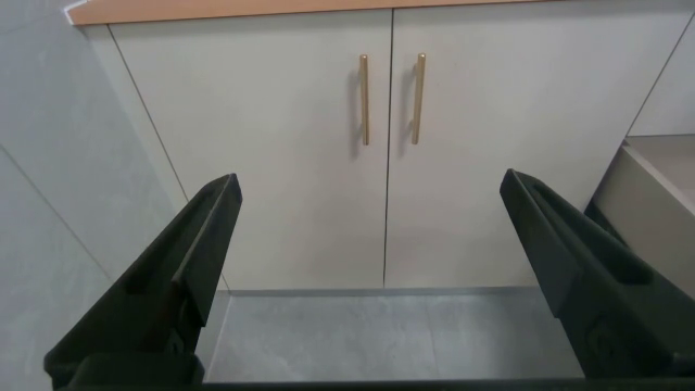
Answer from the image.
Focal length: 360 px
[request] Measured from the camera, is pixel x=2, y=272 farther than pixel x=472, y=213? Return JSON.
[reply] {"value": false}
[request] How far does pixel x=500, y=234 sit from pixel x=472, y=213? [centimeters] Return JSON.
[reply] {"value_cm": 9.4}
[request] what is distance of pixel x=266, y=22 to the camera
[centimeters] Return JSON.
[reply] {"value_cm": 47.8}
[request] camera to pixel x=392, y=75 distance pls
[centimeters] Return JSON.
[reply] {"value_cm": 52.2}
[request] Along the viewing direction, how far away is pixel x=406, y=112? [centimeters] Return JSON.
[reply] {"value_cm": 56.2}
